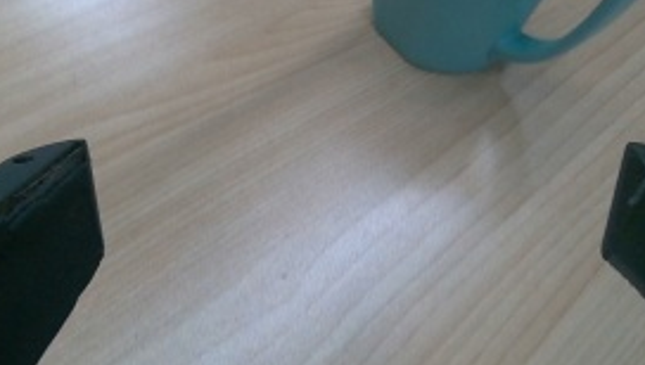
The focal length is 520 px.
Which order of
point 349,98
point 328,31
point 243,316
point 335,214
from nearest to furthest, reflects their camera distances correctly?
1. point 243,316
2. point 335,214
3. point 349,98
4. point 328,31

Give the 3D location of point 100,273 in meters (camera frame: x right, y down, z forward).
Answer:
(-0.081, 0.033, 0.188)

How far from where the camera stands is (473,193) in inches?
8.34

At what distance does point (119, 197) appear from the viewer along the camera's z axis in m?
0.203

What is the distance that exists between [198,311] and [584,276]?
14.4 centimetres

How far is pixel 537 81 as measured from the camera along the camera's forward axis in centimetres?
24.4

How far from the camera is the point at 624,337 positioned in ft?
0.608

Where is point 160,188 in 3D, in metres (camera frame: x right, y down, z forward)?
(-0.065, 0.002, 0.206)

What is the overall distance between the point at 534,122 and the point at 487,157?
0.032m

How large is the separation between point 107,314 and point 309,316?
7.0 cm

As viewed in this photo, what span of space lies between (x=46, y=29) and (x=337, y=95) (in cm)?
14.6

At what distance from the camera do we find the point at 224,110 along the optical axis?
0.227 m

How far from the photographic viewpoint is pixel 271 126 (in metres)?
0.223

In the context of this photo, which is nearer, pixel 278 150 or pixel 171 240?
pixel 171 240

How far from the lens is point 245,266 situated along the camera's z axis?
0.192 metres

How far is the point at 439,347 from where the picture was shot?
18.1cm

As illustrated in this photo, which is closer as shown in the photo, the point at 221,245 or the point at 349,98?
the point at 221,245

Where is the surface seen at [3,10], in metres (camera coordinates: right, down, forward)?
(-0.159, -0.086, 0.251)

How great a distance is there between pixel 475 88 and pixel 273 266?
0.415ft

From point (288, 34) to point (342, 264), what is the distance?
4.78 inches

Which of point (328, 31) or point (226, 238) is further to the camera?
point (328, 31)

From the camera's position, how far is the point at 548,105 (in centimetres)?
23.7

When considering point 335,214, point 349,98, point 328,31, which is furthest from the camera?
point 328,31
